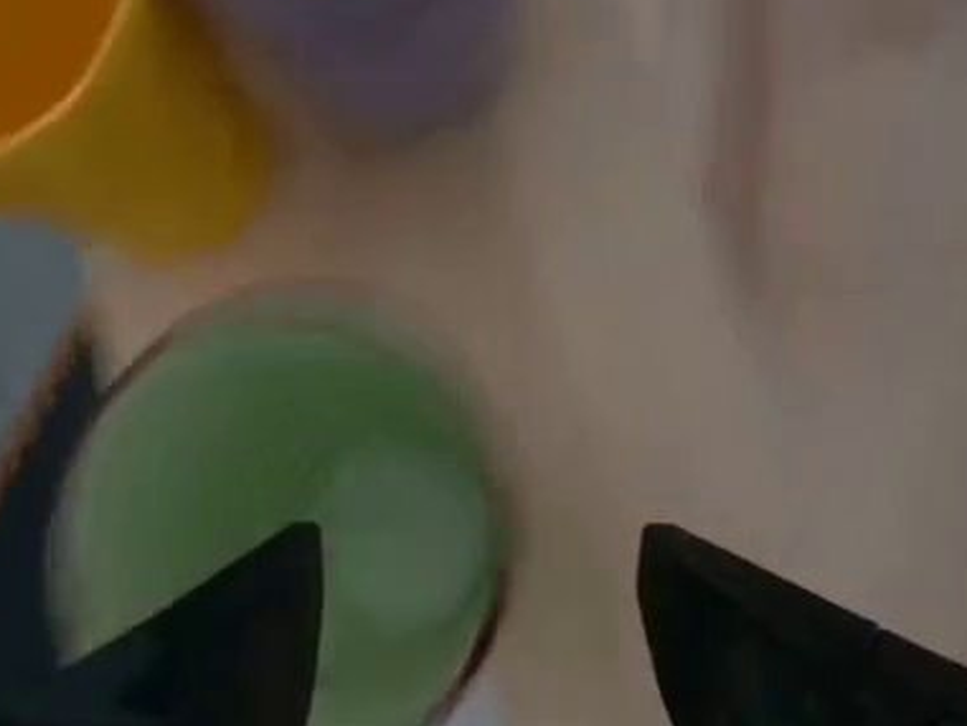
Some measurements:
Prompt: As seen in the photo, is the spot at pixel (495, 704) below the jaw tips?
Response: yep

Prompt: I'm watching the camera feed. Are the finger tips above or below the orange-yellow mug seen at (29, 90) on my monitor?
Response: below

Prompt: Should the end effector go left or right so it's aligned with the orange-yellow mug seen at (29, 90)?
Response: left

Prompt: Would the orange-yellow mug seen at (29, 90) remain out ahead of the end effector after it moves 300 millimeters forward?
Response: nope

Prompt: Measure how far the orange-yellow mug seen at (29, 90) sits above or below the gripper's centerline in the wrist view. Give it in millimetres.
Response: up by 65 millimeters

